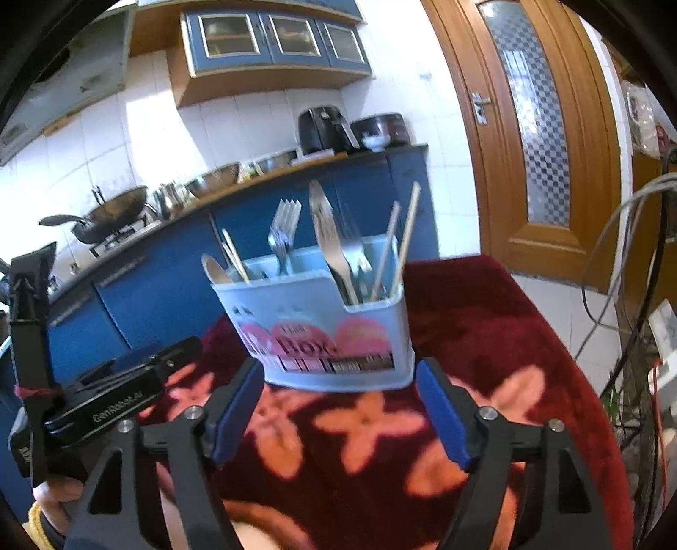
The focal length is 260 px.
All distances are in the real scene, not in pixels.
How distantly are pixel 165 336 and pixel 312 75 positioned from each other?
1408 mm

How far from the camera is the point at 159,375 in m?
0.119

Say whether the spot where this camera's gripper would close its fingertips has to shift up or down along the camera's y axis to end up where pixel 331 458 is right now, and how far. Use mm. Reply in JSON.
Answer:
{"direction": "down", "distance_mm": 106}

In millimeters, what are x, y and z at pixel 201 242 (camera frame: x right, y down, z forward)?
(-377, -141, 631)

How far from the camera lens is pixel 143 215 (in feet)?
2.274

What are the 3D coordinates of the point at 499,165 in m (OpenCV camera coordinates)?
(0.844, -0.681, 1.059)

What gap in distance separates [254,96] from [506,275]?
1.442m

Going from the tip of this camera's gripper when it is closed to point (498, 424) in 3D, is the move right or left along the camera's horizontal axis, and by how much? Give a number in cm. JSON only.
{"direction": "right", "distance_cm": 5.1}

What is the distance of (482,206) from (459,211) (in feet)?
0.521

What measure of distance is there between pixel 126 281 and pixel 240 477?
1.919 feet

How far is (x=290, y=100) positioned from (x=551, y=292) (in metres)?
1.841

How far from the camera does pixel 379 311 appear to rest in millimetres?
214

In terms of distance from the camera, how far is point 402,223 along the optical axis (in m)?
1.272

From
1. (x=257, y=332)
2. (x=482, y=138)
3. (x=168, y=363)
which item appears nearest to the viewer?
(x=168, y=363)

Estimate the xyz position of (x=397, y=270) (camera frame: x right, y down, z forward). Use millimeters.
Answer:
(51, -21, 225)

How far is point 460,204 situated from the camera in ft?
4.472

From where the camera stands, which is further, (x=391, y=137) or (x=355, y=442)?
(x=391, y=137)

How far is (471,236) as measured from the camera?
142.2cm

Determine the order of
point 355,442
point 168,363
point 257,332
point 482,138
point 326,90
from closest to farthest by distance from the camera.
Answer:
point 168,363 → point 355,442 → point 257,332 → point 482,138 → point 326,90

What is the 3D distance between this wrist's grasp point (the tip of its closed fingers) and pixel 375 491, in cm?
12.1

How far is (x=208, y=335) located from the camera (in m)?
0.457

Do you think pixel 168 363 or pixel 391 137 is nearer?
pixel 168 363

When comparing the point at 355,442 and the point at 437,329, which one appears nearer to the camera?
the point at 355,442

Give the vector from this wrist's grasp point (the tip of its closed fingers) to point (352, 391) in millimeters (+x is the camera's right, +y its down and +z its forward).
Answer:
(13, 68, 136)

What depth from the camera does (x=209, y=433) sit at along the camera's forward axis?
2.61 inches

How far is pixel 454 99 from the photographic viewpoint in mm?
1009

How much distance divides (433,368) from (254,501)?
0.193 metres
